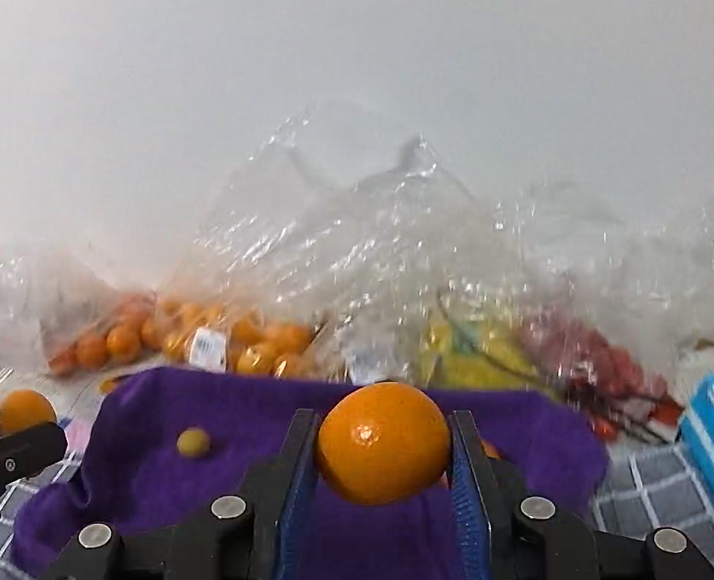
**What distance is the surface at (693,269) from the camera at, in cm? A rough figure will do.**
Close to 33 cm.

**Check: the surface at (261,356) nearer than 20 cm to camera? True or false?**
False

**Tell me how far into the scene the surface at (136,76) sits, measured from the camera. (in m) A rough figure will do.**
That's 0.41 m.

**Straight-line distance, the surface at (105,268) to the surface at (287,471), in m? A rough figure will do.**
It comes to 0.54 m.

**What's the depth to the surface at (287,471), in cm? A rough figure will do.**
I'd say 9 cm.

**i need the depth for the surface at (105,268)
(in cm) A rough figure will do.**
It's roughly 52 cm from the lens.

